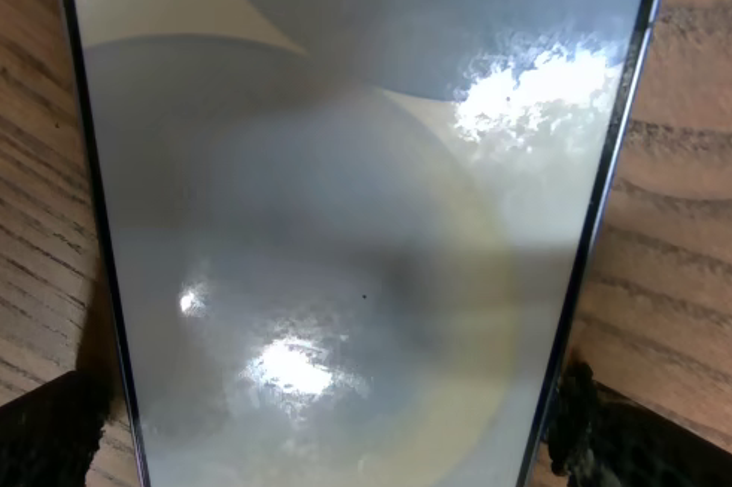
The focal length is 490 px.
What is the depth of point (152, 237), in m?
0.07
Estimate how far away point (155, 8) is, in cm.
6.2
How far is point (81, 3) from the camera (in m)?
0.06
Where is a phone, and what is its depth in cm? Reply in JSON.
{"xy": [352, 113], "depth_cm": 6.6}
